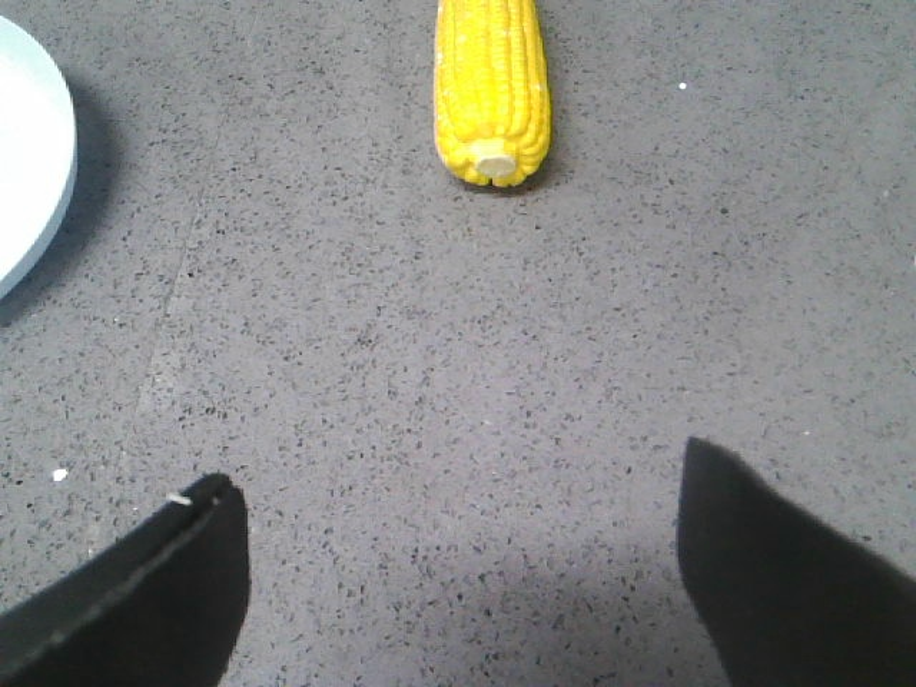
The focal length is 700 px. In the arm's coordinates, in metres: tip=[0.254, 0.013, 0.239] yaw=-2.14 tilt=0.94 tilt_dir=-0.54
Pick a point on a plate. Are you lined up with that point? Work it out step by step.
Plate: pixel (36, 106)
Where the gripper would land if lowered vertically: (490, 652)
Offset right in the picture: about -0.209 m
Offset up in the picture: about 0.243 m
Picture right, in the arm's axes = (cos(yaw), sin(yaw)) = (cos(-2.14), sin(-2.14)) = (-0.539, -0.842)
Picture up, in the arm's axes = (-sin(yaw), cos(yaw)) = (0.842, -0.539)
Move = offset right * picture right + offset up * picture up = -0.209 * (-0.539, -0.842) + 0.243 * (0.842, -0.539) = (0.317, 0.045) m
New position = tip + move = (0.254, 0.013) + (0.317, 0.045) = (0.571, 0.058) m
Distance to move = sqrt(0.317^2 + 0.045^2) = 0.320 m
Lined up (within 0.02 m)? 0.320 >= 0.02, so no
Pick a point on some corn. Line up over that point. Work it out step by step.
Corn: pixel (491, 65)
Where the gripper would land if lowered vertically: (490, 652)
Offset right in the picture: about 0.010 m
Offset up in the picture: about 0.221 m
Picture right, in the arm's axes = (cos(yaw), sin(yaw)) = (cos(-2.14), sin(-2.14)) = (-0.539, -0.842)
Picture up, in the arm's axes = (-sin(yaw), cos(yaw)) = (0.842, -0.539)
Move = offset right * picture right + offset up * picture up = 0.010 * (-0.539, -0.842) + 0.221 * (0.842, -0.539) = (0.181, -0.128) m
New position = tip + move = (0.254, 0.013) + (0.181, -0.128) = (0.435, -0.115) m
Distance to move = sqrt(0.181^2 + (-0.128)^2) = 0.222 m
Lined up to begin with (within 0.02 m)? 0.222 >= 0.02, so no
